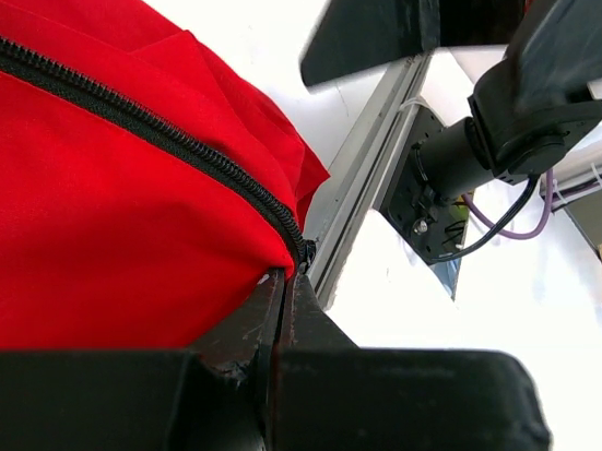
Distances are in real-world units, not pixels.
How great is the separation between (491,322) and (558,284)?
234 millimetres

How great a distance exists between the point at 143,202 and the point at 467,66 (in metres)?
0.615

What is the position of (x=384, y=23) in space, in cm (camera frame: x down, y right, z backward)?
(-8.5, 3.5, -18.0)

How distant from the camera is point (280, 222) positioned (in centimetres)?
14.7

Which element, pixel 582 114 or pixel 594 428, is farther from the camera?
pixel 594 428

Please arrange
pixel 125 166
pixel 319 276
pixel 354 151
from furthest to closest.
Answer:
pixel 354 151, pixel 319 276, pixel 125 166

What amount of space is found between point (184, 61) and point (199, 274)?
8.3cm

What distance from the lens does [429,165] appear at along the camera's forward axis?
0.400 metres

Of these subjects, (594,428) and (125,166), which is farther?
(594,428)

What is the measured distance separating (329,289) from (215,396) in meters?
0.241

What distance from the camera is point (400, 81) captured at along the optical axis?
524 millimetres

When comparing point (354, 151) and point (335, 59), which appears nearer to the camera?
point (335, 59)

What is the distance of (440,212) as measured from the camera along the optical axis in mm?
412

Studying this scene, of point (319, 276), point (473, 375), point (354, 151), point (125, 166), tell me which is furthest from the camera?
point (354, 151)

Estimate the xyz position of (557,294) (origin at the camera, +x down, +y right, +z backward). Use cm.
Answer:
(9.2, 34.3, -56.5)

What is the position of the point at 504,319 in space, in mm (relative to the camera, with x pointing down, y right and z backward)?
(96, 208, -434)

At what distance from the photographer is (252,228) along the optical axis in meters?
0.142

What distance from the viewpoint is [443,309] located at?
364 millimetres

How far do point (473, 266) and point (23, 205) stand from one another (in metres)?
0.404

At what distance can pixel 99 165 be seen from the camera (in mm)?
136

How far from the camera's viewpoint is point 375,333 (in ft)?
0.965

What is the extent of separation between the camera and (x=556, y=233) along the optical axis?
65.8 centimetres

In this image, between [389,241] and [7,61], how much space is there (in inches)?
11.09
